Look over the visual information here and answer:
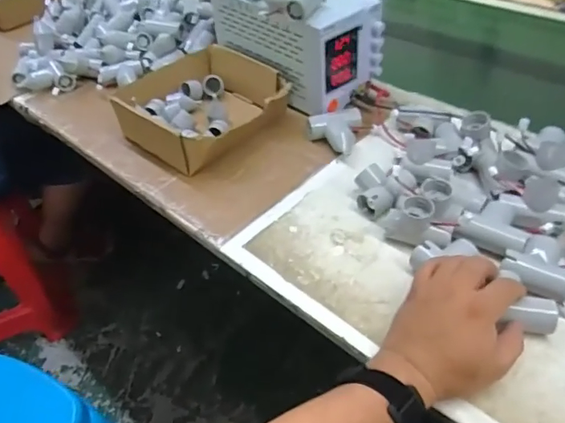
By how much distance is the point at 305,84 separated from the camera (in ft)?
2.44

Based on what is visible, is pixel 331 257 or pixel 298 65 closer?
pixel 331 257

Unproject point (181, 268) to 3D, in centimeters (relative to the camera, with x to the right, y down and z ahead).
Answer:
(-31.8, 18.1, 152.0)

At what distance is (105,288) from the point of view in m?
1.50

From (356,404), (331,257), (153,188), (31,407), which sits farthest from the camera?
(31,407)

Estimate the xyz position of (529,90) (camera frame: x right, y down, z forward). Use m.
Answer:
(0.747, -0.367, 1.481)

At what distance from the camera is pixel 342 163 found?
2.228 ft

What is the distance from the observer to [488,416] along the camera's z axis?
1.355ft

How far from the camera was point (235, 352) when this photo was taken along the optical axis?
1280 mm

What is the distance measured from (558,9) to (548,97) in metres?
0.47

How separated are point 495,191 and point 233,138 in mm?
353

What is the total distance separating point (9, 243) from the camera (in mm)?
1241

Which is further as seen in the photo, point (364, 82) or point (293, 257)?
point (364, 82)

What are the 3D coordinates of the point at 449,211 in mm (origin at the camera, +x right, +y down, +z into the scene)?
(194, 1, 565)

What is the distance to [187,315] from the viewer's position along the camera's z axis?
1419mm

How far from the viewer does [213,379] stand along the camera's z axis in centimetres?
126.1

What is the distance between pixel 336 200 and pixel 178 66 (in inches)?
16.17

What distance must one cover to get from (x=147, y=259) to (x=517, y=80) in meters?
1.27

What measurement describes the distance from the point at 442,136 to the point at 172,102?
0.41 m

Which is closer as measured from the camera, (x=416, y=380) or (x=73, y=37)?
(x=416, y=380)

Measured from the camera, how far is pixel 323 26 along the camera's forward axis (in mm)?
665

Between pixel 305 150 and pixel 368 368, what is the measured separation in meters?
0.39

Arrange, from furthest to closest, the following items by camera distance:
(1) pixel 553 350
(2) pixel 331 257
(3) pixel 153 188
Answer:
(3) pixel 153 188, (2) pixel 331 257, (1) pixel 553 350
